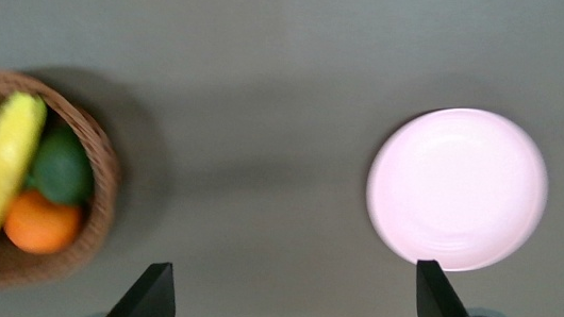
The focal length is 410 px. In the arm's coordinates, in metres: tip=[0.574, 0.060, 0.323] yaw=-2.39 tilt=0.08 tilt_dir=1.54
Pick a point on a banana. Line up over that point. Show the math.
Banana: at (12, 144)
Spot straight below the gripper: (326, 121)
Gap right in the image ≈ -0.312 m
Gap up in the image ≈ -0.003 m
Image right, in the arm's axes = (cos(yaw), sin(yaw)) = (cos(-2.39), sin(-2.39)) = (-0.731, -0.683)
Image up, in the arm's axes = (-sin(yaw), cos(yaw)) = (0.683, -0.731)
Move = gap right × image right + gap up × image up = -0.312 × (-0.731, -0.683) + (-0.003) × (0.683, -0.731) = (0.226, 0.215) m
Target = tip + move = (0.574, 0.060) + (0.226, 0.215) = (0.800, 0.275) m
Length of the move = √(0.226² + 0.215²) = 0.312 m
Lined up already (within 0.02 m)? 0.312 ≥ 0.02, so no
